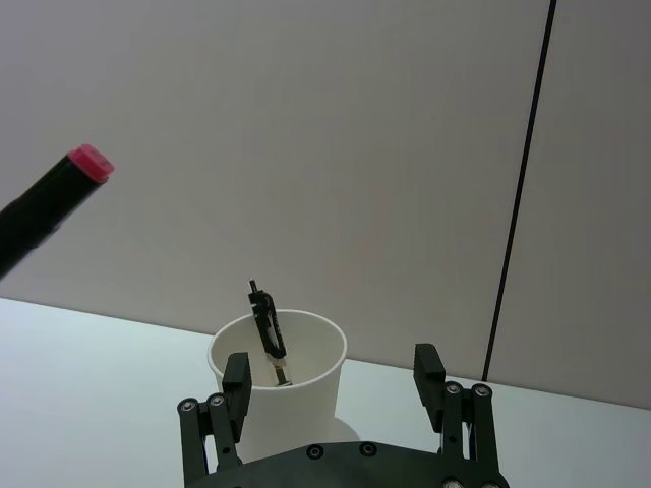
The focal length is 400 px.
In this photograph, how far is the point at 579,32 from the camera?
289 mm

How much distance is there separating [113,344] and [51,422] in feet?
0.39

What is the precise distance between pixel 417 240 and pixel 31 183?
457 millimetres

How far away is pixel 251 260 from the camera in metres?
0.43

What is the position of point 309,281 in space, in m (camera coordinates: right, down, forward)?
(-0.014, 0.039, 0.425)

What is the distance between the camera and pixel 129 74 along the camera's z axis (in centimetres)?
39.5

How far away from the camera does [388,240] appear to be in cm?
38.6

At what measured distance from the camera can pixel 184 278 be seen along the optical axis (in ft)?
1.53

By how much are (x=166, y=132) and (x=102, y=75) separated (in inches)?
3.41

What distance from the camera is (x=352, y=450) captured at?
0.346ft

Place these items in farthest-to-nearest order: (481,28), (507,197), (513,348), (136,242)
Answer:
(136,242), (513,348), (507,197), (481,28)

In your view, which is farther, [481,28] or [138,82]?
[138,82]

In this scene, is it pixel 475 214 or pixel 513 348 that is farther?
pixel 513 348

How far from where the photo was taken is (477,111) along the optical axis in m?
0.33

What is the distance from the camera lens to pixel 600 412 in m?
0.37

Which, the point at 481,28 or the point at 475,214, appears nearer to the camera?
the point at 481,28

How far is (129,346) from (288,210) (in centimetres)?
24.1

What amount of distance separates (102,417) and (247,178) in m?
0.25

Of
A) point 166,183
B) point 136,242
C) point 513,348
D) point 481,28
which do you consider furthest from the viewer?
point 136,242

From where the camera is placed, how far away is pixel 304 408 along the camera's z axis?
23.5cm

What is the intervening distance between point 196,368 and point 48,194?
0.33m

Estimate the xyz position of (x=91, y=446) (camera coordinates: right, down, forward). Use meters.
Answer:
(-0.187, 0.163, 0.319)

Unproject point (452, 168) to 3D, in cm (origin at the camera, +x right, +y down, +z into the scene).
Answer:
(11.2, -6.6, 34.7)
